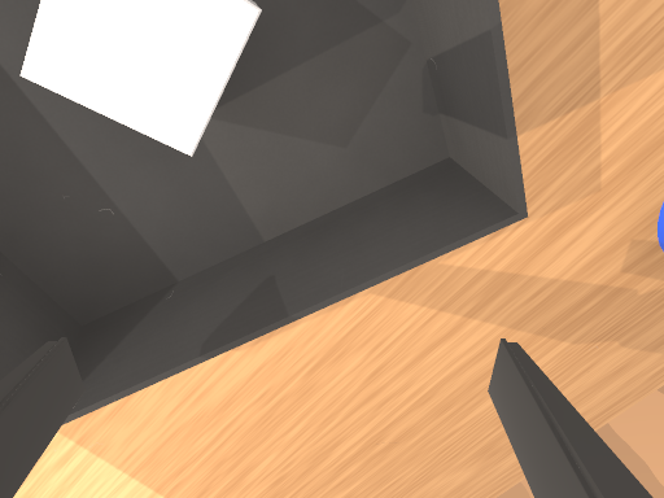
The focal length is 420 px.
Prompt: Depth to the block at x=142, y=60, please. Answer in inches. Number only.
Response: 3.6

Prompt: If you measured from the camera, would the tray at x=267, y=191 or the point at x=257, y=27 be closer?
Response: point at x=257, y=27

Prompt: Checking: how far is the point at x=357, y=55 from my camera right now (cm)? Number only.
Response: 13.4

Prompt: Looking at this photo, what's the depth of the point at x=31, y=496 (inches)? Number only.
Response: 8.7

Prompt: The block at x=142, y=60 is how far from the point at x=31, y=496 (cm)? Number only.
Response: 24.5

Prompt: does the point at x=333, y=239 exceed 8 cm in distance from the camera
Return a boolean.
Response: true

